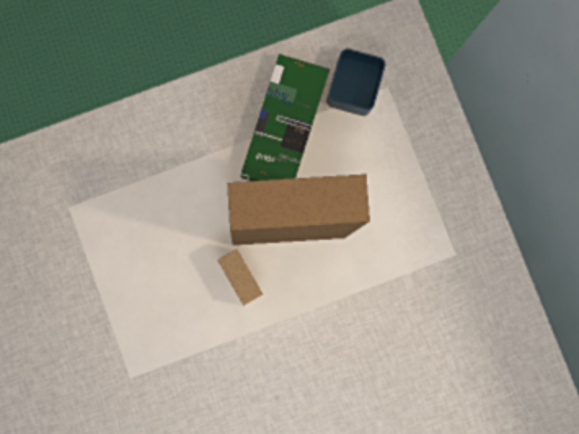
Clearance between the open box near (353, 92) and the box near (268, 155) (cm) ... 0.7
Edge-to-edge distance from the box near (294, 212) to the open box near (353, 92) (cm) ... 12.3
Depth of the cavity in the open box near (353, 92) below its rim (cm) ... 2.9
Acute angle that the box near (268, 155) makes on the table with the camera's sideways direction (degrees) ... 73
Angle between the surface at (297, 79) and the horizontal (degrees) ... 0
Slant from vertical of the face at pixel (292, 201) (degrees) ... 90
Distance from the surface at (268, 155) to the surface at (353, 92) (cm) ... 15.5
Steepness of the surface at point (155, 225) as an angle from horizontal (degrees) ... 0
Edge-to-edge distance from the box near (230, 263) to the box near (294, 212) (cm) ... 0.8
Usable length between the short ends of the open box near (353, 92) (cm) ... 7.2
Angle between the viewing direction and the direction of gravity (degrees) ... 8
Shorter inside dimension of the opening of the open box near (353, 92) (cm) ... 5.9
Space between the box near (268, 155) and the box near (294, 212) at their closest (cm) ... 1.4
